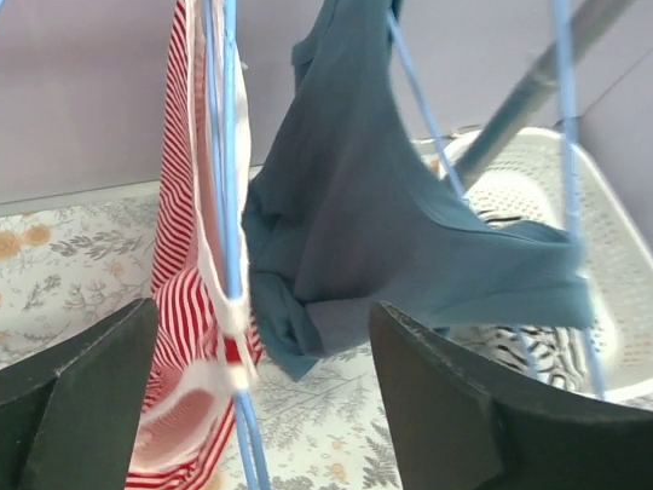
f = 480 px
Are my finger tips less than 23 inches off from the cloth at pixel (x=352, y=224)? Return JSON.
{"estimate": true}
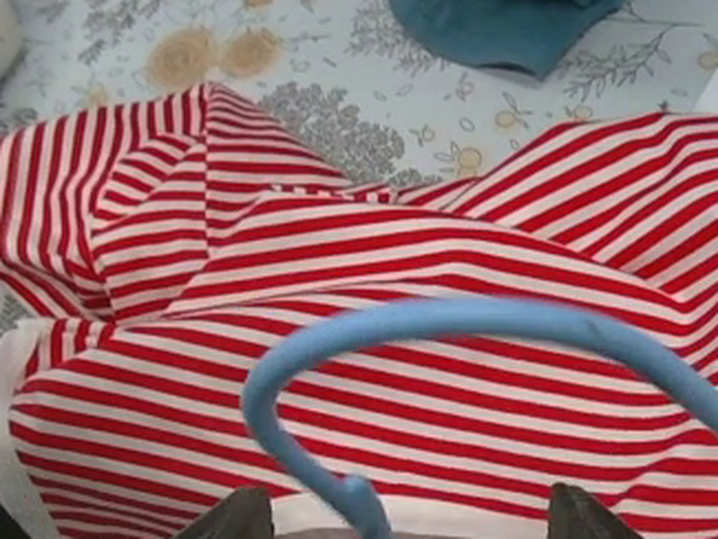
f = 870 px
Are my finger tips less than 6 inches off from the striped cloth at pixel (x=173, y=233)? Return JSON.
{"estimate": false}
